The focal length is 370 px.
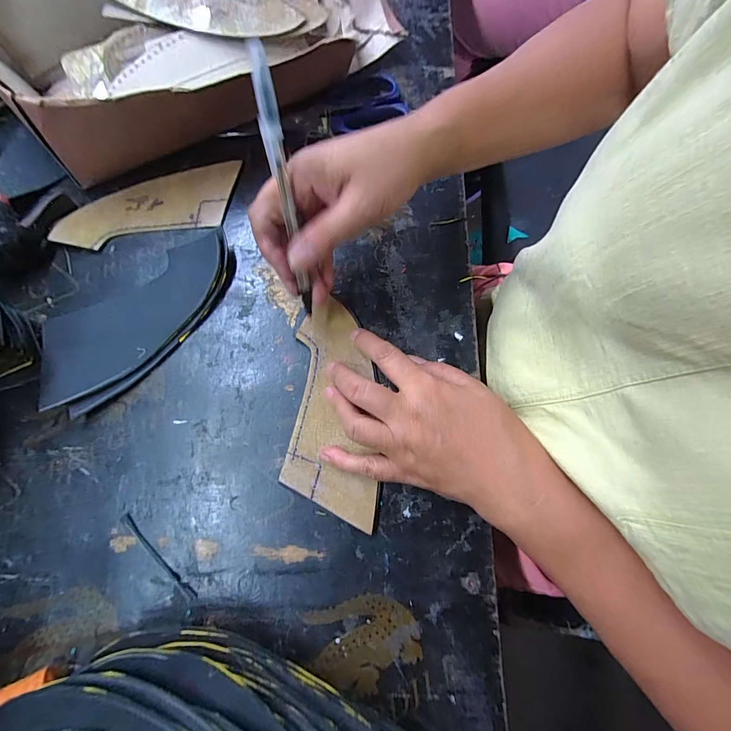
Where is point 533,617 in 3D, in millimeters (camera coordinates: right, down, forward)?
(201, 301, 437)

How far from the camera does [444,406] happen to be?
237mm

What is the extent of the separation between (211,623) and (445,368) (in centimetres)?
23.7

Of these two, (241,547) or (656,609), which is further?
(241,547)

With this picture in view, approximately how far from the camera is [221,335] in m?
0.30

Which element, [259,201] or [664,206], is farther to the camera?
[259,201]

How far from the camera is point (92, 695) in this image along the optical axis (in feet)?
0.61

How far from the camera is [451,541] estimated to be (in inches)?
10.20

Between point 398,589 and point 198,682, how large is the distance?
0.13 m

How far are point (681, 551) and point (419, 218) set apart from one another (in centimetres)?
29.6

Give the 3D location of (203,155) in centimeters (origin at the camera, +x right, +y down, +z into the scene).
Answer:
(-15.8, -20.5, 35.5)

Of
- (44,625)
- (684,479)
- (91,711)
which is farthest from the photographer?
(44,625)

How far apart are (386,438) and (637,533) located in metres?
0.14

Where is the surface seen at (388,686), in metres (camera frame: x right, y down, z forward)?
(0.015, 0.205, 0.233)

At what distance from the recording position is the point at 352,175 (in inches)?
8.89

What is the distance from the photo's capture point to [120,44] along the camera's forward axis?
0.33 metres

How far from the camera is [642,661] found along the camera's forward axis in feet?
0.65

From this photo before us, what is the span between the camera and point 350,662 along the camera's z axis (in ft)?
0.78

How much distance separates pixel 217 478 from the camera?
271 mm

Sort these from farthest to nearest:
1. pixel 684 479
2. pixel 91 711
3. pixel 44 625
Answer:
1. pixel 44 625
2. pixel 91 711
3. pixel 684 479

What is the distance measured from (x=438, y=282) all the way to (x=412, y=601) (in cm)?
24.6

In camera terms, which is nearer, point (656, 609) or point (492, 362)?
point (656, 609)

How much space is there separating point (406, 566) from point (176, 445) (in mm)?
191
